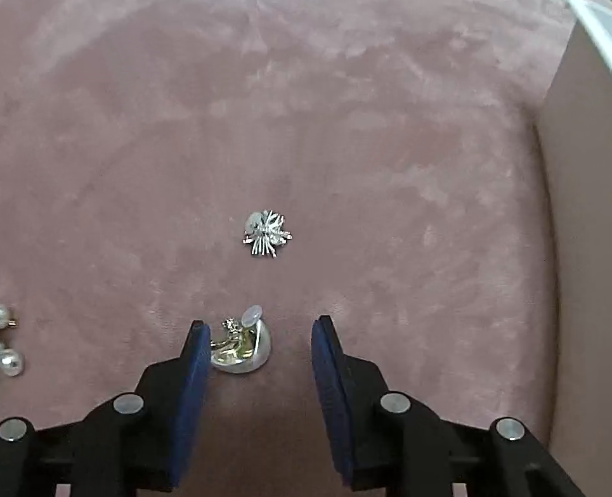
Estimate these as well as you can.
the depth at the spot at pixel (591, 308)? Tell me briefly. The camera is 5.2 in from the spot at pixel (591, 308).
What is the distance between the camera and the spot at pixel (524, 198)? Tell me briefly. The camera is 7.5 in from the spot at pixel (524, 198).
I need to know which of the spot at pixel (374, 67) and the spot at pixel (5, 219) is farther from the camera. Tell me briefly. That's the spot at pixel (374, 67).
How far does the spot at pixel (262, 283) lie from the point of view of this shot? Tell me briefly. 6.3 in.
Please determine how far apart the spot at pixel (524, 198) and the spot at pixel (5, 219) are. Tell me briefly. I'd say 10.6 in.
